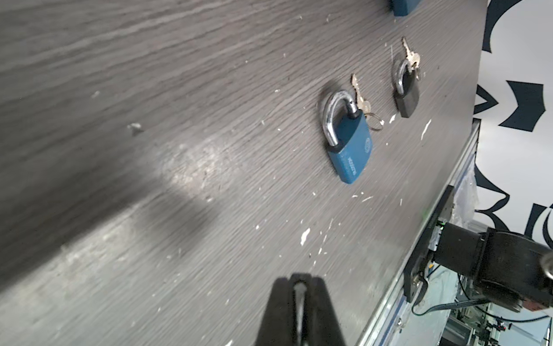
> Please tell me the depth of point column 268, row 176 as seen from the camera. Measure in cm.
16.0 centimeters
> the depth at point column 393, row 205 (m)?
0.322 meters
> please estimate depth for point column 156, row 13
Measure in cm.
9.5 centimeters
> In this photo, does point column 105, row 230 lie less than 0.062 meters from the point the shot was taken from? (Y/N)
N
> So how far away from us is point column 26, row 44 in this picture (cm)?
7.7 centimeters
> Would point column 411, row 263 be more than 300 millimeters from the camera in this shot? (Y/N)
Y
